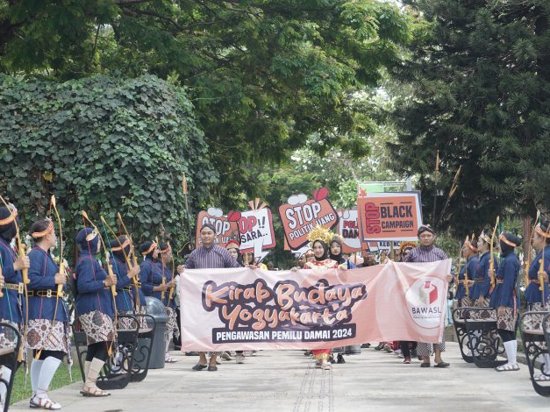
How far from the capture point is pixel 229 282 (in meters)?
15.5

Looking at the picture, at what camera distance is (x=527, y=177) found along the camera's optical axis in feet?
77.3

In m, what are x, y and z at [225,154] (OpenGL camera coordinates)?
(-1.22, 1.26, -25.32)

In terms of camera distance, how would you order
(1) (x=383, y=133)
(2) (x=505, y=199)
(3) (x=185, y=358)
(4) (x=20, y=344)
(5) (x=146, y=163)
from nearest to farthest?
(4) (x=20, y=344) → (5) (x=146, y=163) → (3) (x=185, y=358) → (2) (x=505, y=199) → (1) (x=383, y=133)

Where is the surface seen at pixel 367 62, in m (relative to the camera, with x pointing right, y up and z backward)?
(2.08, 3.21, -23.13)

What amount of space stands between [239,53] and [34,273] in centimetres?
1301

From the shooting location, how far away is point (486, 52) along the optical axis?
2502 centimetres

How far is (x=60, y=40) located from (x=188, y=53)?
2593 mm

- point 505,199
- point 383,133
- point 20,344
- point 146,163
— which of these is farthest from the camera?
point 383,133

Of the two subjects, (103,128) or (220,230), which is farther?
(220,230)

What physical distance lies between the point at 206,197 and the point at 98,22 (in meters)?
4.04

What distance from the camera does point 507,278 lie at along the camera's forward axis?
1485 centimetres

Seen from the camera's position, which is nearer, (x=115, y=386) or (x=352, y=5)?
(x=115, y=386)

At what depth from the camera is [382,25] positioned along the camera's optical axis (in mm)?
22073

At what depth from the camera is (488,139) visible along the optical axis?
24.3 m

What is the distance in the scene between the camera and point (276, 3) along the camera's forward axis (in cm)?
2144

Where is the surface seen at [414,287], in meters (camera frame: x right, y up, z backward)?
(2.15, -1.25, -15.96)

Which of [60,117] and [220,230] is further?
[220,230]

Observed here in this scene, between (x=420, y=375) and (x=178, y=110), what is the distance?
257 inches

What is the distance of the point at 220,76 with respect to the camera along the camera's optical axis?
21.9m

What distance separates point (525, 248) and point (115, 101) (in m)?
13.6

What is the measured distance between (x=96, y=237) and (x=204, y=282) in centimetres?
393

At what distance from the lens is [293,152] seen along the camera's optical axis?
88.1ft
